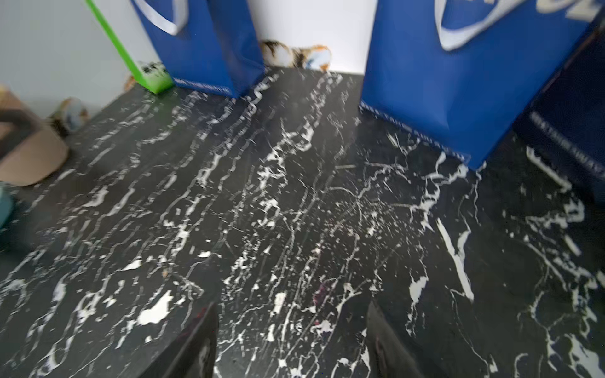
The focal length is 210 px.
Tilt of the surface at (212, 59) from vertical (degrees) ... 5
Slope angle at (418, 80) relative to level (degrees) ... 83
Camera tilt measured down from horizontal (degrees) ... 55
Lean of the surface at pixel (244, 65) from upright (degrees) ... 2
